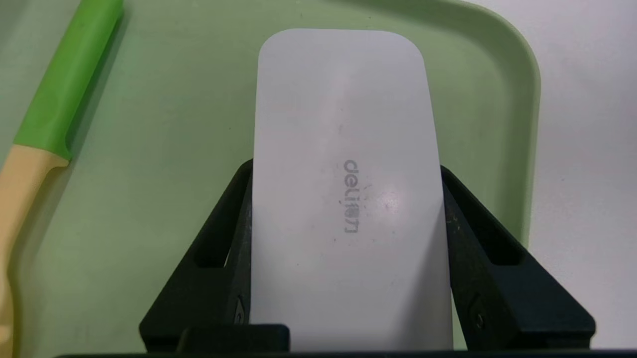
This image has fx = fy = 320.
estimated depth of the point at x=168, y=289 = 75 mm
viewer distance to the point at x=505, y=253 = 87 mm
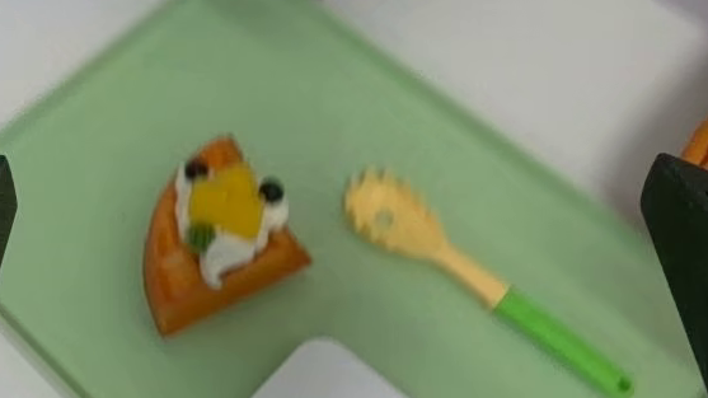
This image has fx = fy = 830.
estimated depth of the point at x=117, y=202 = 446 mm
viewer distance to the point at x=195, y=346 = 413 mm
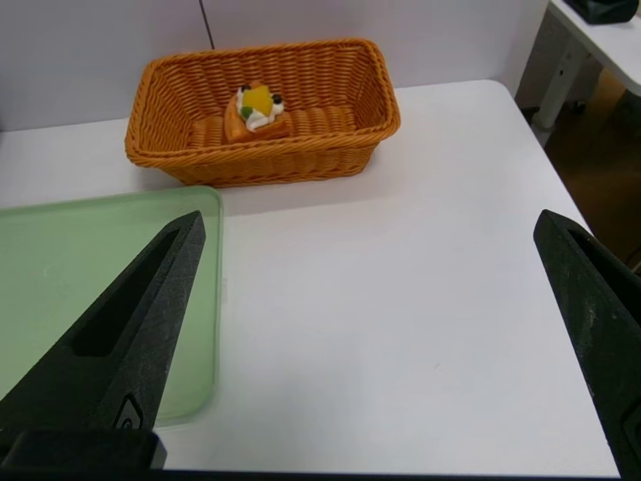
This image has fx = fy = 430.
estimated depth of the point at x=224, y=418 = 373 mm
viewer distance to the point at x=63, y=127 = 622 mm
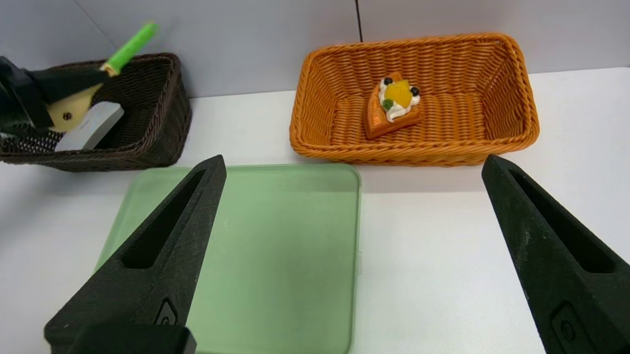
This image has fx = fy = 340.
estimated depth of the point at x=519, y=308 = 359 mm
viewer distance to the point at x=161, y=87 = 608 mm
